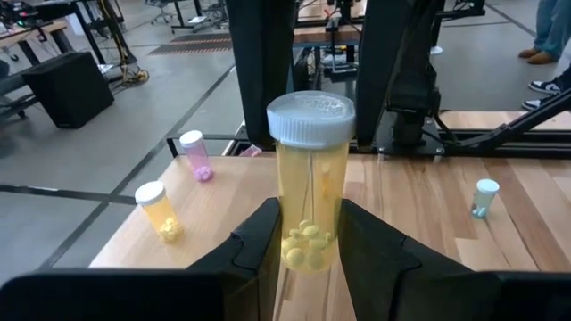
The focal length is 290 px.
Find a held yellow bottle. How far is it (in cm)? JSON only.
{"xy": [310, 178], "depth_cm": 9.1}
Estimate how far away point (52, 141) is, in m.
2.576
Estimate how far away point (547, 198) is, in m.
0.453
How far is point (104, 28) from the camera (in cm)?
393.9
